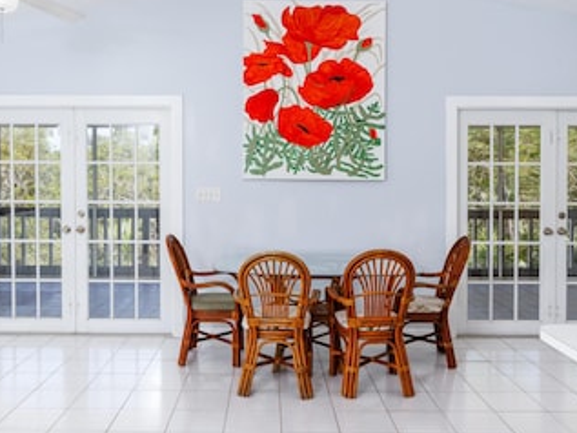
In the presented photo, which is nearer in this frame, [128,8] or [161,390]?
[161,390]

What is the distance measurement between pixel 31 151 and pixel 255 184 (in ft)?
6.14

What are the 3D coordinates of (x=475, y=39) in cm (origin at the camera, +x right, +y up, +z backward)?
(149, 141, -489)

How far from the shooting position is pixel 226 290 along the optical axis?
16.1 feet

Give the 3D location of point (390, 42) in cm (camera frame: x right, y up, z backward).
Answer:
(81, 138, -489)

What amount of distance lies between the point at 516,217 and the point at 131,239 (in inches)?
123

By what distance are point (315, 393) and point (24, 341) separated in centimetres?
256

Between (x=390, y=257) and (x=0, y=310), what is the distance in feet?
11.3

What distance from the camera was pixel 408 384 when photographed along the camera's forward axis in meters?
3.92

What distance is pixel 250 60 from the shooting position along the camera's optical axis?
4.91 m

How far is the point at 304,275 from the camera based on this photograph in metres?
3.83

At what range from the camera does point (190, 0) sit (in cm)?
491

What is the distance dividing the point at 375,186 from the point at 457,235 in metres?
0.75

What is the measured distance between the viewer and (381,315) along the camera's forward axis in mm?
3880

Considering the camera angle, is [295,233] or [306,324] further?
[295,233]

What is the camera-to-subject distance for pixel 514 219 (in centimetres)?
513

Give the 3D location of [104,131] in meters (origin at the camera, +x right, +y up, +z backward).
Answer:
(-1.50, 0.70, -5.20)

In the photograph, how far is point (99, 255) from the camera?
5309 millimetres

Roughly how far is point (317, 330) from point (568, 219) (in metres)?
2.23

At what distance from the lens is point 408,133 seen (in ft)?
16.3

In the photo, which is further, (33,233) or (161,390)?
(33,233)
